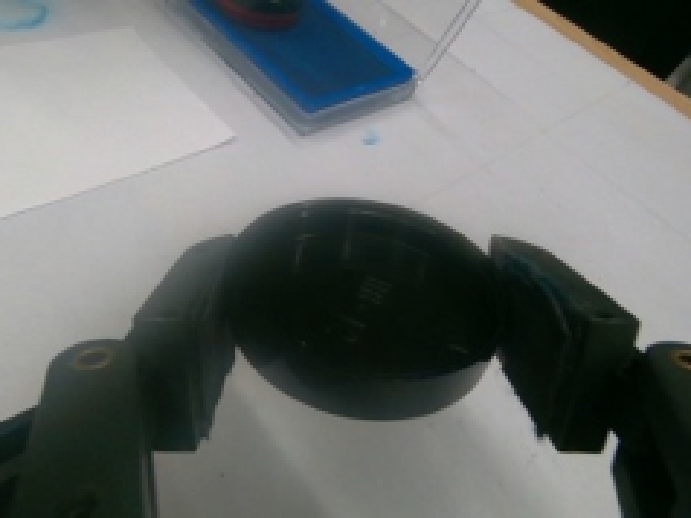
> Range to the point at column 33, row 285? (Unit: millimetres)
153
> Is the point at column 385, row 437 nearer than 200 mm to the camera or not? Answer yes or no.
yes
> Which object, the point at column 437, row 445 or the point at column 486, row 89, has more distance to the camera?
point at column 486, row 89
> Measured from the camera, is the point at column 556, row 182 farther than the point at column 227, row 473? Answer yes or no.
yes
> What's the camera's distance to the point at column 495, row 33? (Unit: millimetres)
377
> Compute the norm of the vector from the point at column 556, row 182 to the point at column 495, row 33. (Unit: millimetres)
171
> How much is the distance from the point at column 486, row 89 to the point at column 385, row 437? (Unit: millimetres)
251
